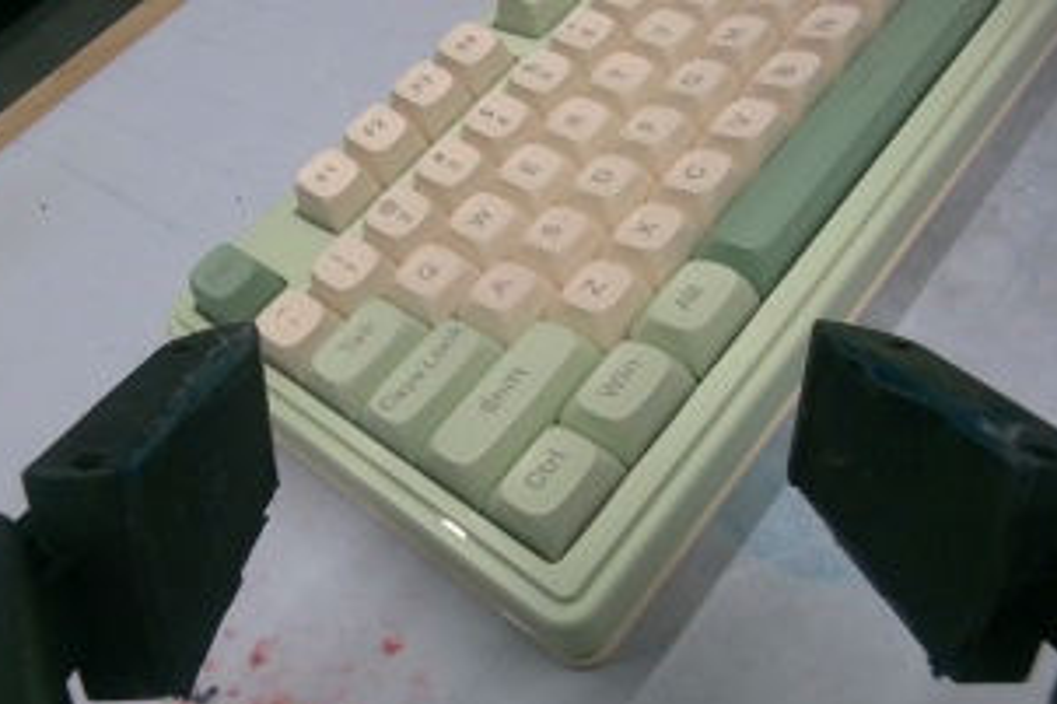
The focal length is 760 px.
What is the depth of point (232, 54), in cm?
34.2
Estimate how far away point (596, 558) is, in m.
0.14
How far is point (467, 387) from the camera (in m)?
0.16
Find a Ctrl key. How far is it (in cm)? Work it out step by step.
Location: (551, 488)
Edges: (519, 531), (589, 444)
Apparent size = sqrt((589 - 519)**2 + (531 - 444)**2) = 112 px
Physical size ~ 2.0 cm
Distance from the camera = focal length * physical size / apparent size = 760 * 2.0 / 112 = 13.6 cm
